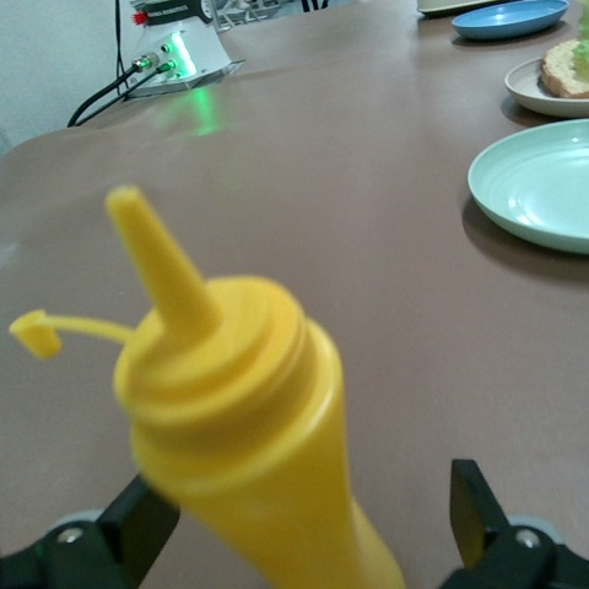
Prompt: fingers -> the yellow squeeze bottle: lateral, vertical, depth? Measure in centimetres. Answer in a sentence.
Response: In the tool frame, the yellow squeeze bottle is offset from the fingertips by 1.0 centimeters left, 5.6 centimeters up and 8.0 centimeters back.

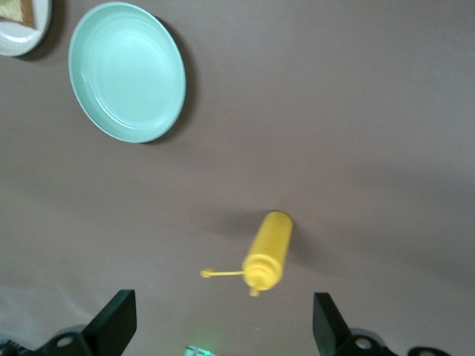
Prompt: fingers -> the mint-green plate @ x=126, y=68: lateral, vertical, depth? Measure in centimetres. Answer in a sentence.
Response: In the tool frame, the mint-green plate is offset from the fingertips by 17.5 centimeters left, 21.1 centimeters up and 33.4 centimeters forward.

